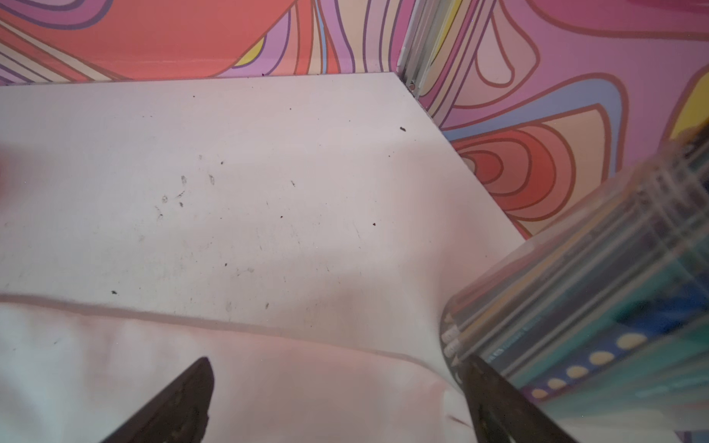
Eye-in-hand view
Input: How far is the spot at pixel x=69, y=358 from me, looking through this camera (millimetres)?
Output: About 140 millimetres from the camera.
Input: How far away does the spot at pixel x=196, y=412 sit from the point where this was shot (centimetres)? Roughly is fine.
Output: Estimated at 8 centimetres.
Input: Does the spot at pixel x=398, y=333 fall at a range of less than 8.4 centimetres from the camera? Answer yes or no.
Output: No
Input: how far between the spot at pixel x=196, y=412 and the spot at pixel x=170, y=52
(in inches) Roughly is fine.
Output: Approximately 16 inches.
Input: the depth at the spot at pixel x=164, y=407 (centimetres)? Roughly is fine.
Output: The camera is 7 centimetres from the spot at pixel x=164, y=407.
